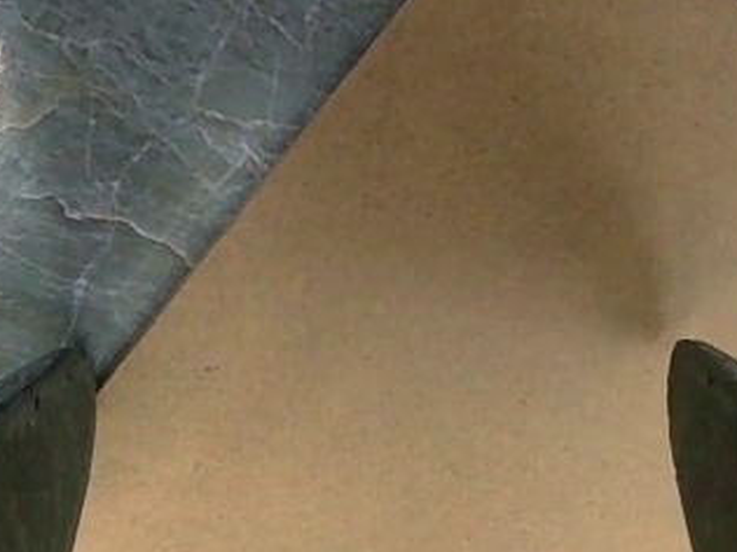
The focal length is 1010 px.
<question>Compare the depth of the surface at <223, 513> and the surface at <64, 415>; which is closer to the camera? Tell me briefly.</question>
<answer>The surface at <64, 415>.</answer>
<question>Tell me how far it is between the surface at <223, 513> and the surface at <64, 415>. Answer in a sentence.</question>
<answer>It comes to 1.7 in.</answer>
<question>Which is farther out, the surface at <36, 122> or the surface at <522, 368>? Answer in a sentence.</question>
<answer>The surface at <522, 368> is more distant.</answer>
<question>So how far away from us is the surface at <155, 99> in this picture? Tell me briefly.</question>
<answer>Roughly 5.2 in from the viewpoint.</answer>
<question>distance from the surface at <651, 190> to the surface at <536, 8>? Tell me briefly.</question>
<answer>About 1.3 in apart.</answer>
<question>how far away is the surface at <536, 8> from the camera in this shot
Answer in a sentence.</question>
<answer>I'd estimate 5.1 in.</answer>
